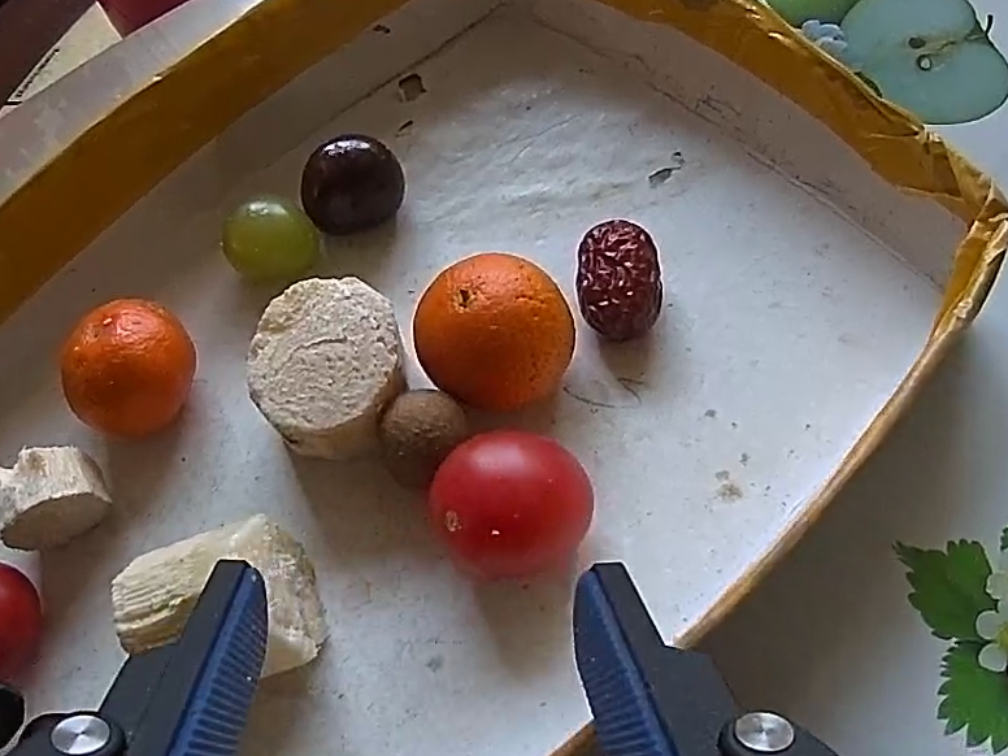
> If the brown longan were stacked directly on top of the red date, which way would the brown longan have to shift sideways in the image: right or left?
Right
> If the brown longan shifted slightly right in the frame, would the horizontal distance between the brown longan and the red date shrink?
Yes
